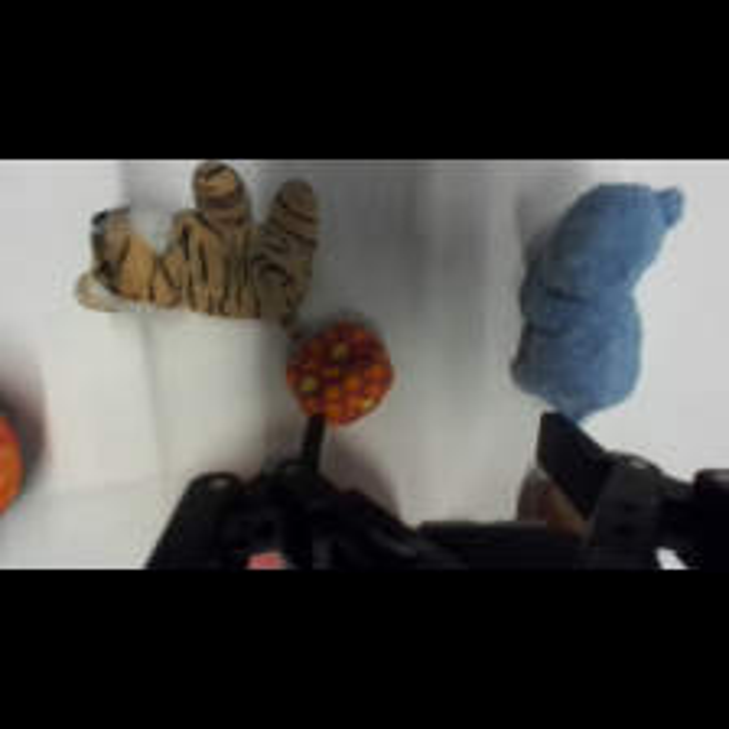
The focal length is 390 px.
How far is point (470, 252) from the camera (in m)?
0.29
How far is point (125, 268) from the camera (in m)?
0.23
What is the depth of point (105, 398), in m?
0.28
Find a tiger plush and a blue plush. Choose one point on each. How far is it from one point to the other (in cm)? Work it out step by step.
Tiger plush: at (209, 258), depth ≈ 20.4 cm
Blue plush: at (584, 336), depth ≈ 25.9 cm
Offset in the image plane ≈ 22.7 cm
Depth offset = 25.9 − 20.4 = 5.5 cm
Straight-line distance = √(offset in the image plane² + depth offset²) = √(22.7² + 5.5²) = 23.4 cm
